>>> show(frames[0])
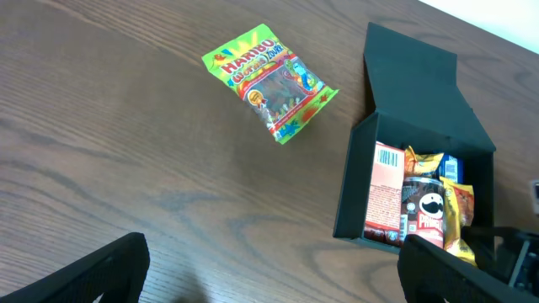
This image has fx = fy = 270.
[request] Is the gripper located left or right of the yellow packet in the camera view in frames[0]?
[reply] Left.
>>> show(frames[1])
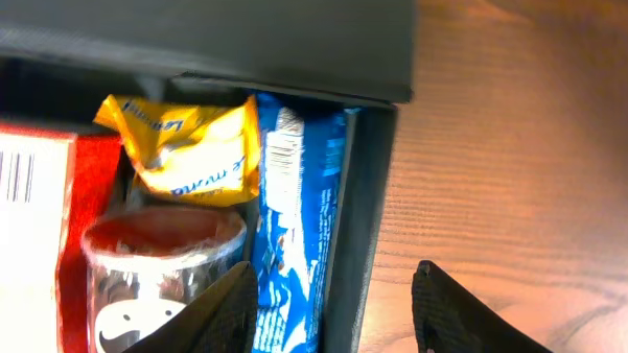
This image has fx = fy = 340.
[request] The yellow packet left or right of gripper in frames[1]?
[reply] Left.
